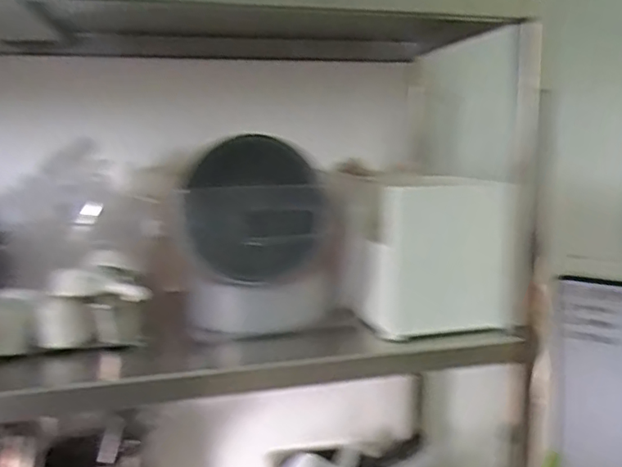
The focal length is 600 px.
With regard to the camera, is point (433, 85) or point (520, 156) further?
point (433, 85)

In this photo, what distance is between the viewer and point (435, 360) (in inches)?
22.56

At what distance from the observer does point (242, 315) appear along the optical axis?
2.023 ft

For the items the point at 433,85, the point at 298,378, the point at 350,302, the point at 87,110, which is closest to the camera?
the point at 298,378

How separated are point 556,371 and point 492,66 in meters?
0.50

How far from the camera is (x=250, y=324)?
621 millimetres

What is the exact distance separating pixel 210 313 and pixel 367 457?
355 millimetres

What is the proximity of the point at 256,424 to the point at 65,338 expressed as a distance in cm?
37.6

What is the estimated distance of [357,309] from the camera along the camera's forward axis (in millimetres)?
629

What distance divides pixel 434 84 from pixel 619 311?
426 millimetres

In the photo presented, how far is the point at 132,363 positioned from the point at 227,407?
29.2cm

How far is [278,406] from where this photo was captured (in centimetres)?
87.3

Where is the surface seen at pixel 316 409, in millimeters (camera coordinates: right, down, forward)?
(8, 261, 898)

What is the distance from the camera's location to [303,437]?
35.28 inches

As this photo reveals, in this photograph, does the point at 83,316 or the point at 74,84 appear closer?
the point at 83,316

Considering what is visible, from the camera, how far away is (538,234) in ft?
1.92

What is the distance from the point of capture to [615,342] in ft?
2.85

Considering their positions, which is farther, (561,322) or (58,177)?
(561,322)

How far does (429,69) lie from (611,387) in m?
0.55

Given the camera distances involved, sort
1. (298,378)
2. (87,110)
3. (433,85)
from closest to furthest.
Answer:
(298,378)
(433,85)
(87,110)

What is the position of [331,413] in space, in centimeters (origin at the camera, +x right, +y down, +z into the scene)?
(3.1, 27.1, 91.0)

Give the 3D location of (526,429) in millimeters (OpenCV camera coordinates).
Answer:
(217, 197, 596)

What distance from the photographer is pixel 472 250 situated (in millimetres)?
582
